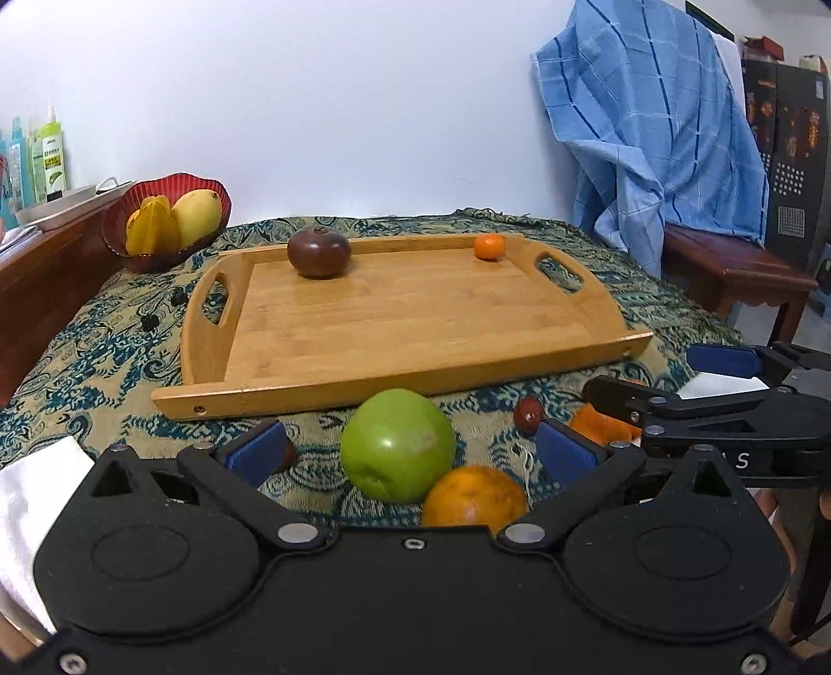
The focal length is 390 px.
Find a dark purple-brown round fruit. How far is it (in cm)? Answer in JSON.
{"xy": [318, 252], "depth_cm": 37.2}
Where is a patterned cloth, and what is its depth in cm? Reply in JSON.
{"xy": [93, 380], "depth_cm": 24.7}
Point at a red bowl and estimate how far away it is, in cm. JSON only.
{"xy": [171, 186], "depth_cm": 55.8}
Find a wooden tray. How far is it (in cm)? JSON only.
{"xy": [425, 317], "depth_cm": 33.2}
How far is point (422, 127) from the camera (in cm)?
72.4
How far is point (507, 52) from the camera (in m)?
0.667
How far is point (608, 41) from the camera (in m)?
0.584
